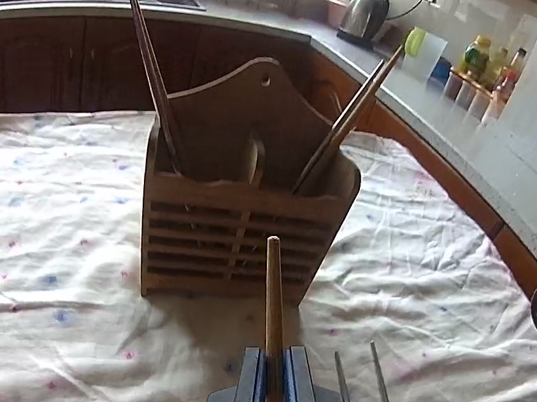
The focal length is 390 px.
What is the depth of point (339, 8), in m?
1.375
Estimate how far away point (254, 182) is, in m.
0.253
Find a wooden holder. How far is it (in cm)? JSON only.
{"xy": [206, 224], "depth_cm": 27.3}
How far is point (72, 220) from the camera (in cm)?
34.6
